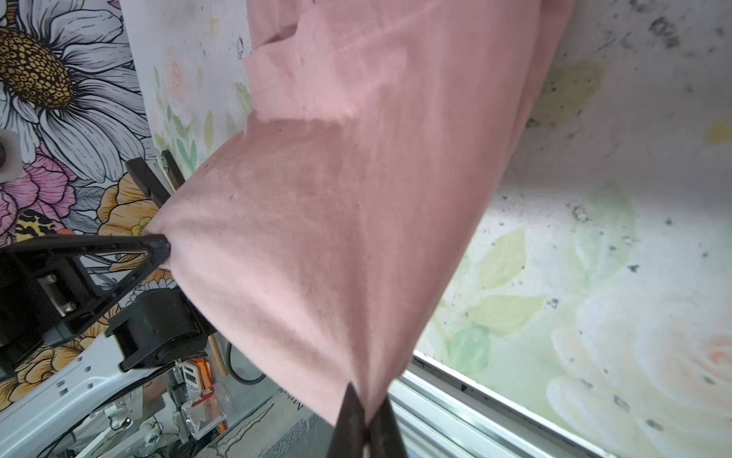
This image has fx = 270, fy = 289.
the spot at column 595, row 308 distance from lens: 14.9 centimeters
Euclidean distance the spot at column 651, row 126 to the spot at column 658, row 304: 7.9 centimeters
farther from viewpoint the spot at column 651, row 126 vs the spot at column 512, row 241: the spot at column 512, row 241
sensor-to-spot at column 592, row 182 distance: 13.7 centimeters
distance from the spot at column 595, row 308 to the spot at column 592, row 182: 6.5 centimeters
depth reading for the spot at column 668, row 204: 12.2 centimeters
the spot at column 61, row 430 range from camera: 31.0 centimeters
